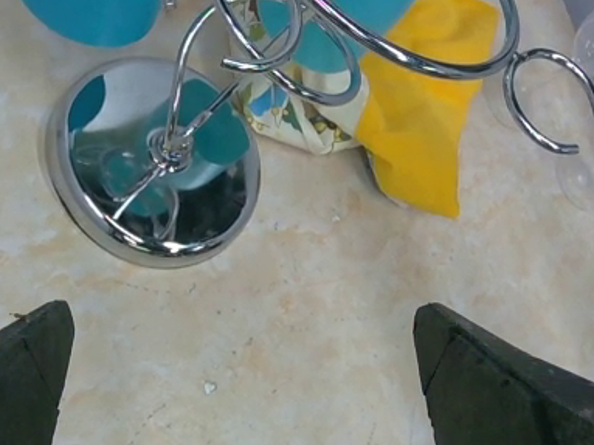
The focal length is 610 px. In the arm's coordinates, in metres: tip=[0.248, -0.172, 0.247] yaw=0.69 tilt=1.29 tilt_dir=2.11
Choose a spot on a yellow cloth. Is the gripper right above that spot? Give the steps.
Yellow cloth: at (413, 120)
Going straight down, the gripper lands at: (64, 410)
Gap right in the image ≈ 0.231 m
Gap up in the image ≈ 0.225 m
Image right, in the arm's axes = (cos(yaw), sin(yaw)) = (cos(0.69), sin(0.69)) = (0.771, 0.637)
Image up, in the arm's axes = (-sin(yaw), cos(yaw)) = (-0.637, 0.771)
Move = gap right · image right + gap up · image up = 0.231 · (0.771, 0.637) + 0.225 · (-0.637, 0.771) = (0.035, 0.321) m
Target = tip + move = (0.248, -0.172) + (0.035, 0.321) = (0.283, 0.149) m
Distance to move = √(0.035² + 0.321²) = 0.323 m
Lined up (within 0.02 m)? 0.323 ≥ 0.02, so no
